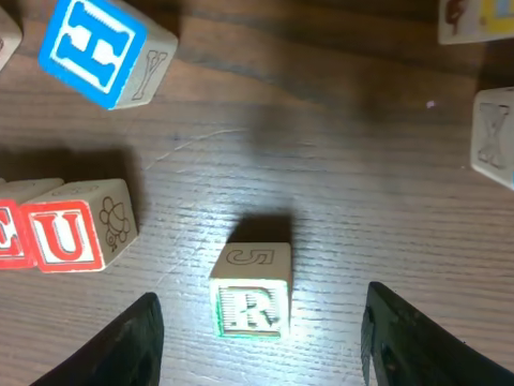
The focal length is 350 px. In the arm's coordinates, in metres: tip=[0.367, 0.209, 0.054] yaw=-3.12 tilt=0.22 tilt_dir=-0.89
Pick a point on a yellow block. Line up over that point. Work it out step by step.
Yellow block: pixel (511, 16)
Spot straight below the gripper: (274, 235)
Error right in the image ≈ 0.066 m
Error up in the image ≈ 0.081 m
Image right, in the arm's axes = (cos(yaw), sin(yaw)) = (cos(-3.12), sin(-3.12)) = (-1.000, -0.022)
Image up, in the arm's axes = (-sin(yaw), cos(yaw)) = (0.022, -1.000)
Move = error right · image right + error up · image up = 0.066 · (-1.000, -0.022) + 0.081 · (0.022, -1.000) = (-0.064, -0.082) m
Target = tip + move = (0.367, 0.209) + (-0.064, -0.082) = (0.303, 0.127) m
Length of the move = √((-0.064)² + (-0.082)²) = 0.104 m
Lined up before the move (within 0.02 m)? 0.104 ≥ 0.02, so no
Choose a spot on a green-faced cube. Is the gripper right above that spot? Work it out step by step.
Green-faced cube: pixel (252, 269)
Spot straight below the gripper: (274, 235)
Error right in the image ≈ -0.007 m
Error up in the image ≈ -0.007 m
Image right, in the arm's axes = (cos(yaw), sin(yaw)) = (cos(-3.12), sin(-3.12)) = (-1.000, -0.022)
Image up, in the arm's axes = (-sin(yaw), cos(yaw)) = (0.022, -1.000)
Move = error right · image right + error up · image up = -0.007 · (-1.000, -0.022) + (-0.007) · (0.022, -1.000) = (0.007, 0.007) m
Target = tip + move = (0.367, 0.209) + (0.007, 0.007) = (0.374, 0.216) m
Length of the move = √(0.007² + 0.007²) = 0.010 m
Lined up (within 0.02 m)? 0.010 < 0.02, so yes
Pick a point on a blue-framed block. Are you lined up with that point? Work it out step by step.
Blue-framed block: pixel (116, 31)
Spot straight below the gripper: (274, 235)
Error right in the image ≈ -0.048 m
Error up in the image ≈ 0.078 m
Image right, in the arm's axes = (cos(yaw), sin(yaw)) = (cos(-3.12), sin(-3.12)) = (-1.000, -0.022)
Image up, in the arm's axes = (-sin(yaw), cos(yaw)) = (0.022, -1.000)
Move = error right · image right + error up · image up = -0.048 · (-1.000, -0.022) + 0.078 · (0.022, -1.000) = (0.050, -0.077) m
Target = tip + move = (0.367, 0.209) + (0.050, -0.077) = (0.417, 0.132) m
Length of the move = √(0.050² + (-0.077)²) = 0.092 m
Lined up (within 0.02 m)? 0.092 ≥ 0.02, so no
